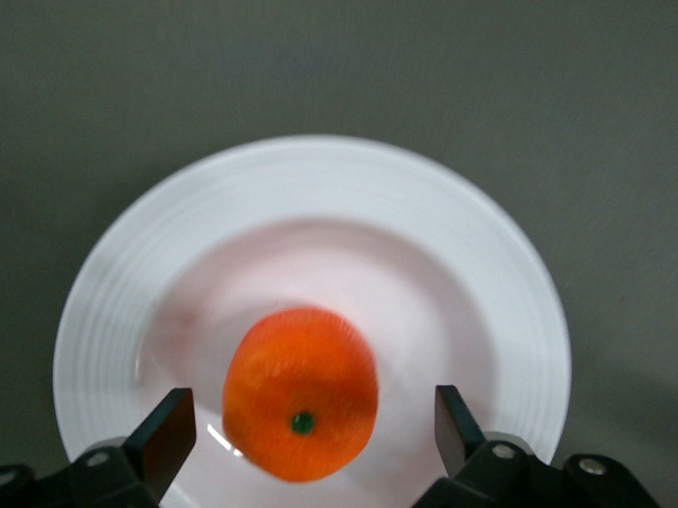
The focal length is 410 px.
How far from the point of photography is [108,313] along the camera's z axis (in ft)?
0.543

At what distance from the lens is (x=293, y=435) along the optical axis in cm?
15.3

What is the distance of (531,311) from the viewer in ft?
0.589

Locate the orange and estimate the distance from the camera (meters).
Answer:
[303,394], 0.152 meters

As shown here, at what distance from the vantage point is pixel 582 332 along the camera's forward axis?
0.212 m

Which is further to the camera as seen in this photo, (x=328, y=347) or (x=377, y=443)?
(x=377, y=443)

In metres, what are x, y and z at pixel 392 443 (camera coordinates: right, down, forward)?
(0.026, 0.094, 0.208)

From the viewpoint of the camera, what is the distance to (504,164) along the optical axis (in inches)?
7.66

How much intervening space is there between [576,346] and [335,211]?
0.148 m

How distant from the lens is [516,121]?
19.1 cm

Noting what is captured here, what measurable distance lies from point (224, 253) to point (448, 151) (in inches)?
4.42

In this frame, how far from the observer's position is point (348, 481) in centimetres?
20.9

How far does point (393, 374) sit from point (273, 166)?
0.375 ft

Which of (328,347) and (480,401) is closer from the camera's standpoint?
(328,347)

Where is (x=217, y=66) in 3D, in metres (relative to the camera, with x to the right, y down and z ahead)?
(-0.055, -0.085, 0.181)

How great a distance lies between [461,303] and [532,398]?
0.185 feet

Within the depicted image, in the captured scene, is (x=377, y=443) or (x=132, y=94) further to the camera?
(x=377, y=443)

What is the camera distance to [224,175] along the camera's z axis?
0.158m
